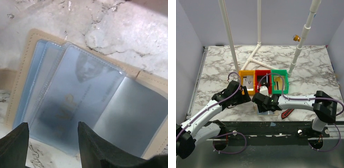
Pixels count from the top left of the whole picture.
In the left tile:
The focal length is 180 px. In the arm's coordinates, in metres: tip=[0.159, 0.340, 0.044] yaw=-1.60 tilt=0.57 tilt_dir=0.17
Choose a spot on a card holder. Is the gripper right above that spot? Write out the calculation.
Card holder: pixel (103, 102)
Spot straight below the gripper: (55, 117)
Offset right in the image: about 0.044 m
Offset up in the image: about 0.016 m
Image right, in the arm's axes = (cos(yaw), sin(yaw)) = (cos(-1.60), sin(-1.60)) = (-0.029, -1.000)
Image up, in the arm's axes = (-sin(yaw), cos(yaw)) = (1.000, -0.029)
Move = offset right * image right + offset up * image up = 0.044 * (-0.029, -1.000) + 0.016 * (1.000, -0.029) = (0.015, -0.044) m
Goal = tip + move = (0.159, 0.340) + (0.015, -0.044) = (0.174, 0.296) m
Distance to move = sqrt(0.015^2 + (-0.044)^2) = 0.046 m
Lined up (within 0.02 m)? 0.046 >= 0.02, so no
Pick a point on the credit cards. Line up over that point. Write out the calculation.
Credit cards: pixel (69, 105)
Spot straight below the gripper: (55, 117)
Offset right in the image: about 0.014 m
Offset up in the image: about 0.013 m
Image right, in the arm's axes = (cos(yaw), sin(yaw)) = (cos(-1.60), sin(-1.60)) = (-0.029, -1.000)
Image up, in the arm's axes = (-sin(yaw), cos(yaw)) = (1.000, -0.029)
Move = offset right * image right + offset up * image up = 0.014 * (-0.029, -1.000) + 0.013 * (1.000, -0.029) = (0.013, -0.014) m
Goal = tip + move = (0.159, 0.340) + (0.013, -0.014) = (0.172, 0.326) m
Distance to move = sqrt(0.013^2 + (-0.014)^2) = 0.019 m
Already lined up (within 0.02 m)? 0.019 < 0.02, so yes
